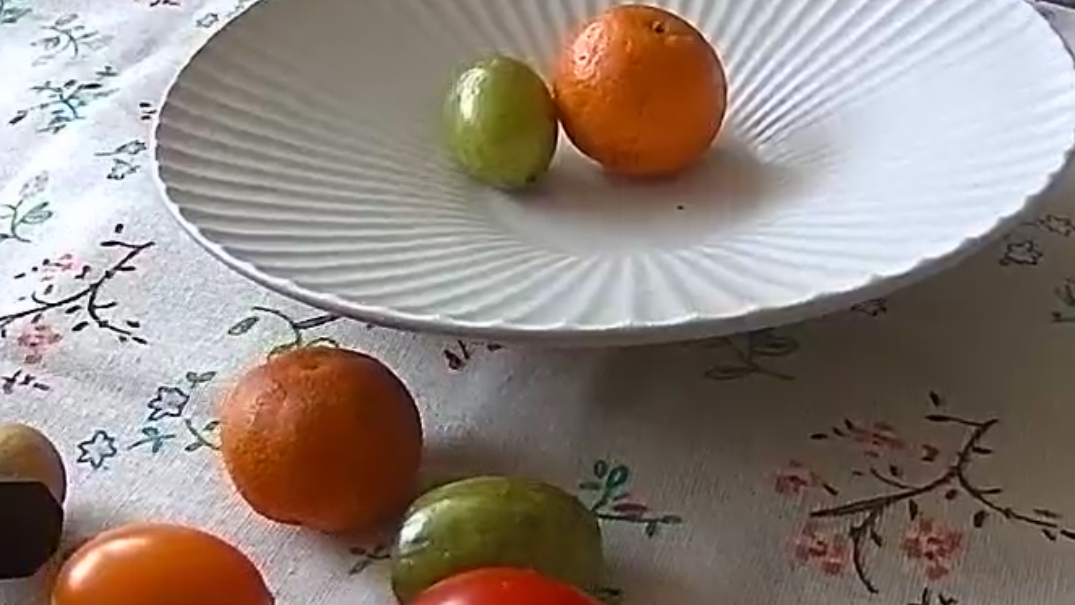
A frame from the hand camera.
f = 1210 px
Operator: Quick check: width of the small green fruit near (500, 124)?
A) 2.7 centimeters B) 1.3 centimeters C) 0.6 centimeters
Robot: A)
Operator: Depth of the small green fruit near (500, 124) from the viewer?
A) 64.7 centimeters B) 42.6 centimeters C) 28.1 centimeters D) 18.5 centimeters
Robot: C)
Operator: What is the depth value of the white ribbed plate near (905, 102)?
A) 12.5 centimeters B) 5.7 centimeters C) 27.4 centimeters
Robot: C)
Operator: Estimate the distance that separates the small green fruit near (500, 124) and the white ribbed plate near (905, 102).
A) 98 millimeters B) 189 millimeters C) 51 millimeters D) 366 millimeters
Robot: A)
